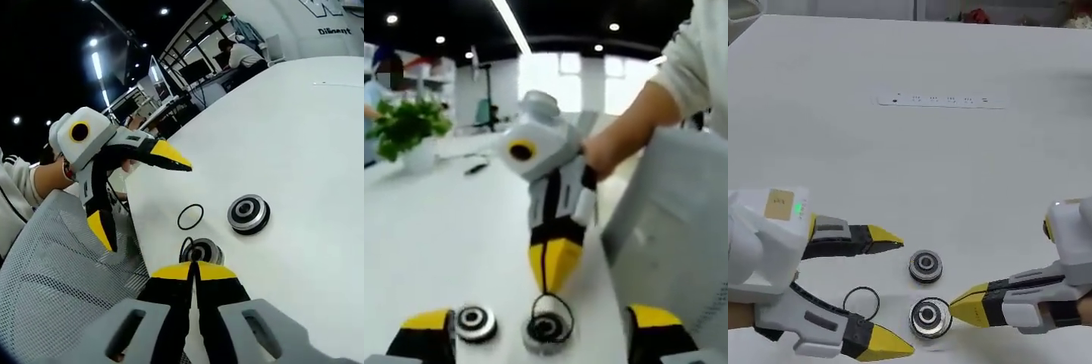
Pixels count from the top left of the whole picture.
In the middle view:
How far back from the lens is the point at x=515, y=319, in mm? 179
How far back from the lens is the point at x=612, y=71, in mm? 4653
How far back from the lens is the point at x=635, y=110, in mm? 294
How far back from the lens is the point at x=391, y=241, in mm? 298
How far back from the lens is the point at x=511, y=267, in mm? 254
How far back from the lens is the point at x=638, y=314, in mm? 85
